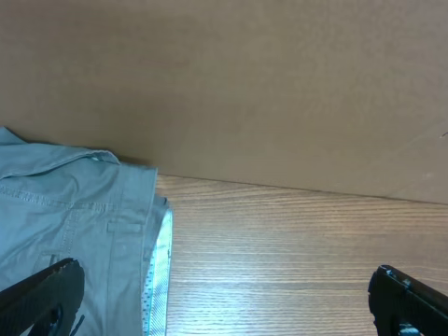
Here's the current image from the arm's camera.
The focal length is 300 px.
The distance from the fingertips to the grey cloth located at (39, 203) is 34.8 centimetres.
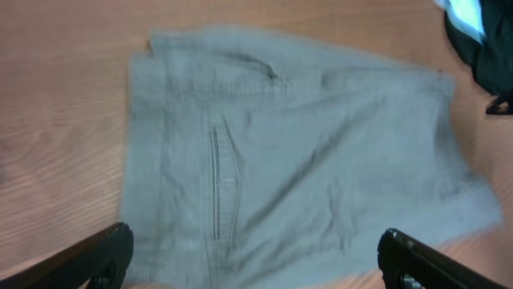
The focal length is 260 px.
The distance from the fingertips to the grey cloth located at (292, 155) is 26.3 centimetres.
